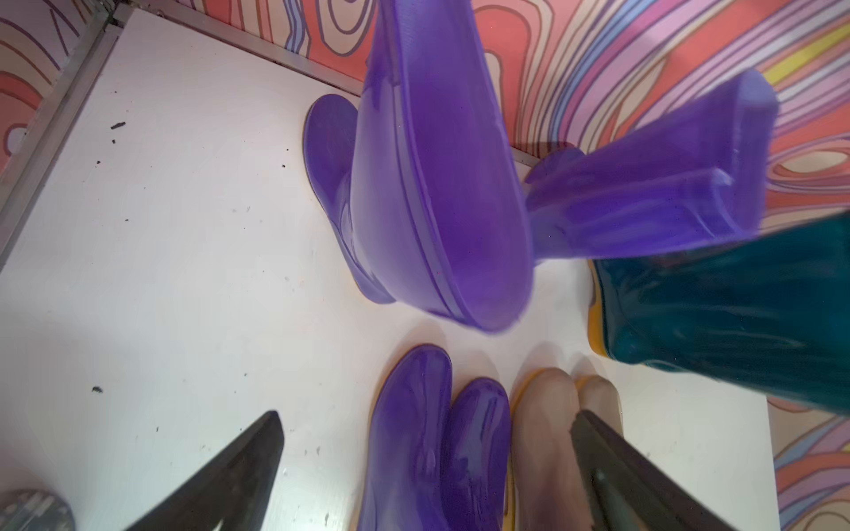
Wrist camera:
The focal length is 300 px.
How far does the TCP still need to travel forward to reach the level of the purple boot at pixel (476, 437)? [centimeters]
14.8 centimeters.

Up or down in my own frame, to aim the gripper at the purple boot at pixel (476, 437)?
Down.

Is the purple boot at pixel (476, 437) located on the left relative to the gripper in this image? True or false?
False.

